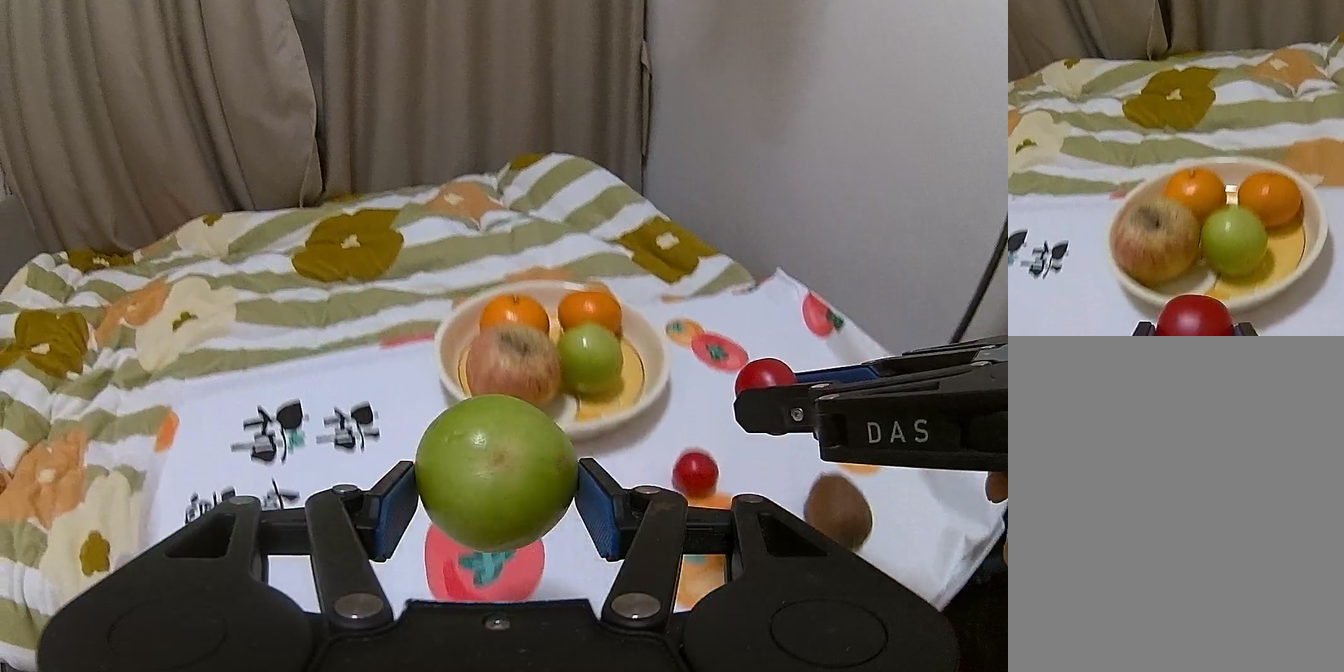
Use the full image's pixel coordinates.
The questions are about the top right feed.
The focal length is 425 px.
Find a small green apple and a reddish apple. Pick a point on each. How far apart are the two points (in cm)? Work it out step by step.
Small green apple: pixel (1233, 244), depth: about 33.2 cm
Reddish apple: pixel (1155, 241), depth: about 32.3 cm
Difference across the image: about 6.1 cm
Depth difference = 33.2 - 32.3 = 0.9 cm
Straight-line distance = sqrt(difference across the image^2 + depth difference^2) = sqrt(6.1^2 + 0.9^2) = 6.2 cm
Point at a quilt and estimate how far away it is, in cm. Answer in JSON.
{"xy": [1185, 121], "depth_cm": 95.2}
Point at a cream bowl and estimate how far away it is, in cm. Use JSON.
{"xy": [1316, 235], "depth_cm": 34.4}
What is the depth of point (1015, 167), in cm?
95.3
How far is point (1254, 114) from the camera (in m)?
0.876
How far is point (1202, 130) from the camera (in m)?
0.919
